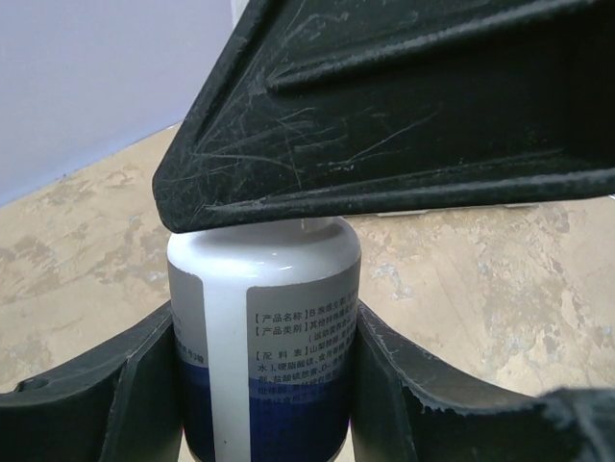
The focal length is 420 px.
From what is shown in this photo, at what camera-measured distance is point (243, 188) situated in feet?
0.264

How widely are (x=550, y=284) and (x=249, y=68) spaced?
0.554m

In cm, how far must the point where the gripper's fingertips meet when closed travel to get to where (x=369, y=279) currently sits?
38.1

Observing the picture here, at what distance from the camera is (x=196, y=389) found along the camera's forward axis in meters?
0.102

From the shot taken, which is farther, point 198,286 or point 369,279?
point 369,279

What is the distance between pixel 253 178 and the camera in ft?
0.260

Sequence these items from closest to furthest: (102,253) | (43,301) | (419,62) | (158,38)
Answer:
(419,62) → (43,301) → (102,253) → (158,38)

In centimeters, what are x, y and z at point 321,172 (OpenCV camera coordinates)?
(0.2, -1.0, 7.5)

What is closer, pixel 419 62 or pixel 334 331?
pixel 419 62

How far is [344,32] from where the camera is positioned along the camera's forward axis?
69 mm

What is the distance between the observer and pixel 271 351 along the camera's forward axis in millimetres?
94

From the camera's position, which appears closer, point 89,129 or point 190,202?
point 190,202

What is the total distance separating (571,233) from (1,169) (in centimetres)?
79.1

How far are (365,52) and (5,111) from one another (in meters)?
0.616

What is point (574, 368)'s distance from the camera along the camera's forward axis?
46.0cm

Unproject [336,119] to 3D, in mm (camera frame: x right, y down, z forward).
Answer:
(5, -19, 72)

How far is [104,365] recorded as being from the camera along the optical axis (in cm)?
8.1

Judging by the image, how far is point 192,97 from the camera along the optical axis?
2.299 feet

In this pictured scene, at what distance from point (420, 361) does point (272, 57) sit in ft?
0.221

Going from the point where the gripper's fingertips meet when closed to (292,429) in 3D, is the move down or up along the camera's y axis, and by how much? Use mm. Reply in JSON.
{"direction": "down", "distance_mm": 23}

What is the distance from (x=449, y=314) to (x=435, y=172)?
46.2 cm

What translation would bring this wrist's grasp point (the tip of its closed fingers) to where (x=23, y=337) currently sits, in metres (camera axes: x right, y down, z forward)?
(-0.307, 0.095, 0.303)

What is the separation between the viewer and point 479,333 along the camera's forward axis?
48.0 centimetres

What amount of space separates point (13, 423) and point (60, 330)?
0.489 m

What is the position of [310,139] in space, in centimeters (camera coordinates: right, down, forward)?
(0.0, -1.6, 7.4)

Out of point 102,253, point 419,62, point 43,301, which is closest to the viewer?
point 419,62

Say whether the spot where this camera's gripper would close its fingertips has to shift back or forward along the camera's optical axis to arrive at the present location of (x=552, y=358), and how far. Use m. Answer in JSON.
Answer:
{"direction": "forward", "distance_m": 0.317}
